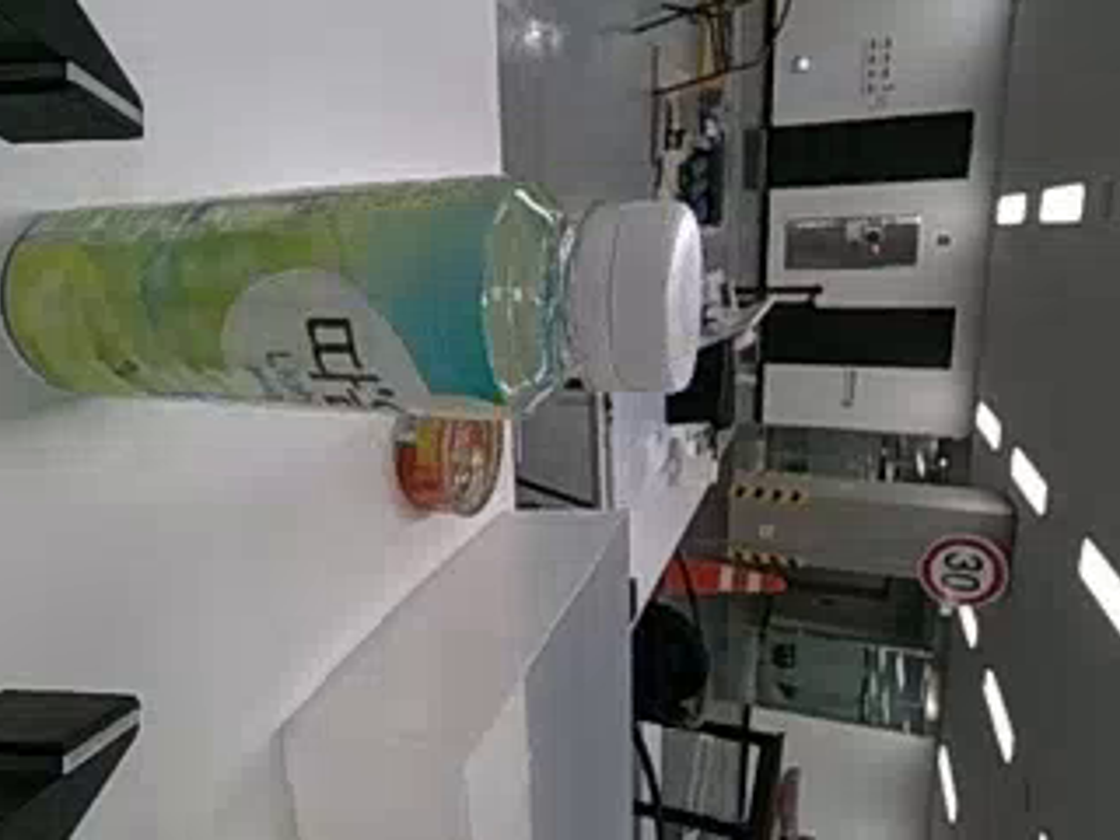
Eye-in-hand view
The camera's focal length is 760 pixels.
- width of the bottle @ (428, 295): 4.8 cm
